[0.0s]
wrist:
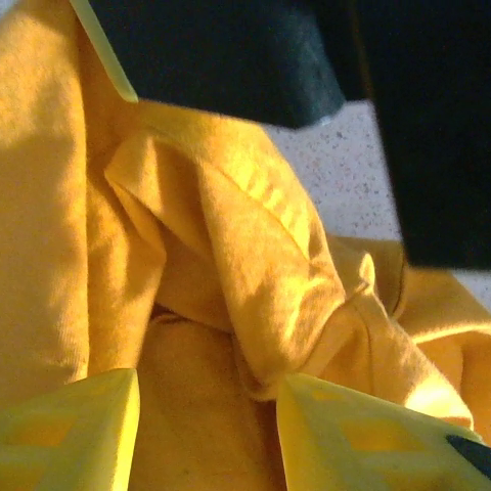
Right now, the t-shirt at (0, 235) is 2.9 inches from the gripper tips.
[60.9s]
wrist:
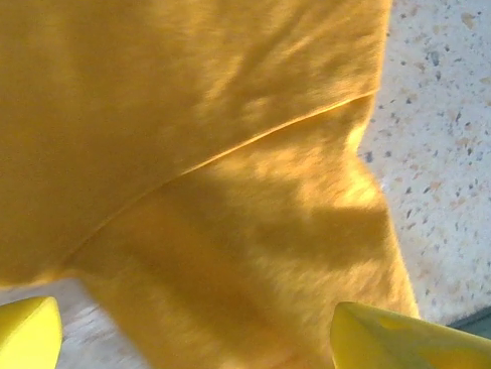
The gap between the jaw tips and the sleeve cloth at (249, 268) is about 1.3 inches.
